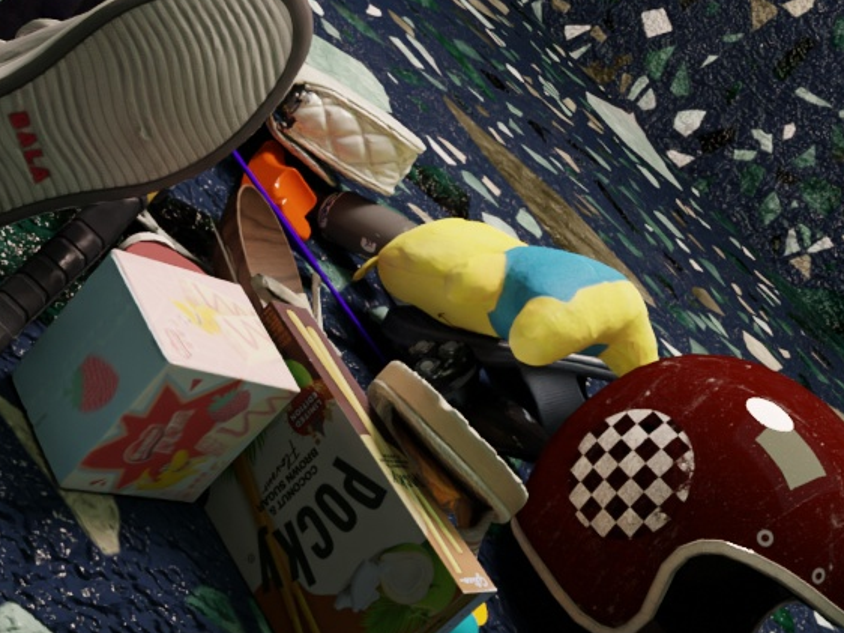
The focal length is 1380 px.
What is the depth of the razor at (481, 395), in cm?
102.4
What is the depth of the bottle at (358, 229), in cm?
112.9
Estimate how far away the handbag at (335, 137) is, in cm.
117.6
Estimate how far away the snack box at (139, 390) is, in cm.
69.1
